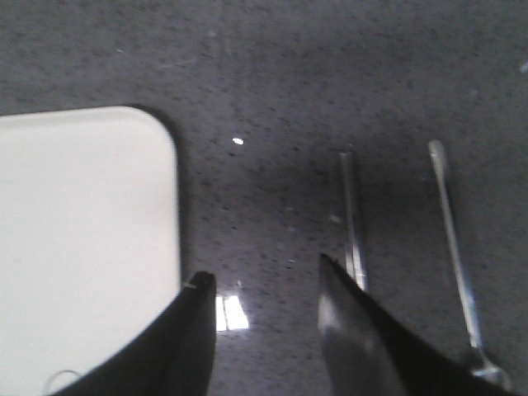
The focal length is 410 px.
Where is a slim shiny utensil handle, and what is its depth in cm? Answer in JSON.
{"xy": [437, 152], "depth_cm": 25.7}
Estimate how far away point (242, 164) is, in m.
0.26
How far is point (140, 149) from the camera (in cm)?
25.1
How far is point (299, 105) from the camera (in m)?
0.26
